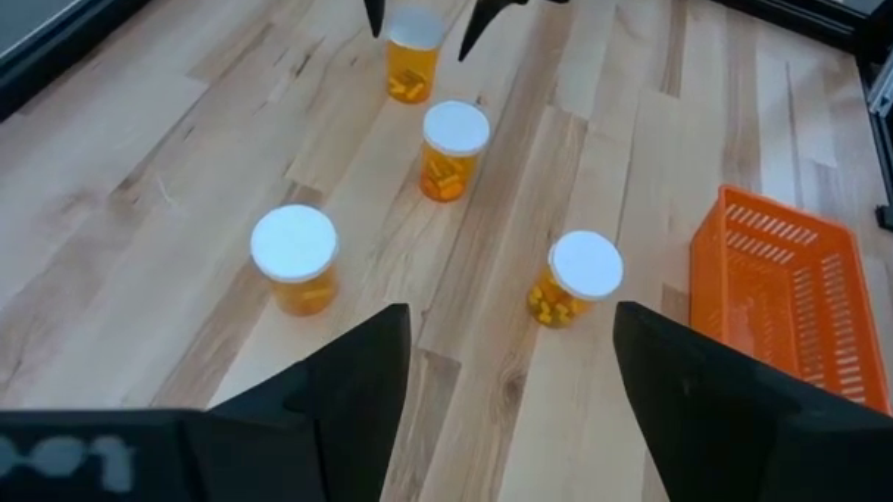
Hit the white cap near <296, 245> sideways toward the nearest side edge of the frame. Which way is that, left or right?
left

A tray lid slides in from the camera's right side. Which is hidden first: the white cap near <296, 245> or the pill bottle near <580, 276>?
the pill bottle

